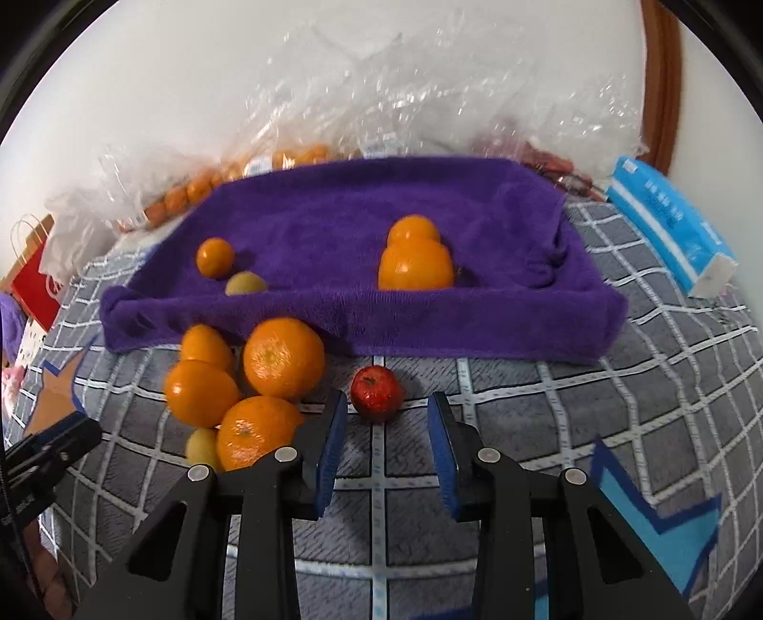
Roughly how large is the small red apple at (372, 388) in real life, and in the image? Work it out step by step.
Physical size ~ 2.5 cm
Opposite edges: (361, 369), (390, 418)
Size in pixels = sqrt((390 - 361)**2 + (418 - 369)**2) = 57 px
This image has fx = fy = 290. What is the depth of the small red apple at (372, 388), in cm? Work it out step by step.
Depth = focal length * physical size / size in pixels = 290 * 2.5 / 57 = 12.7 cm
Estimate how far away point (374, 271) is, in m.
0.19
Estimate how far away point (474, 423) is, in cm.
12.3
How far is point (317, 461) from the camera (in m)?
0.07
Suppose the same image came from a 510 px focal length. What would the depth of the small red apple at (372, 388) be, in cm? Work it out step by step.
Depth = focal length * physical size / size in pixels = 510 * 2.5 / 57 = 22.4 cm
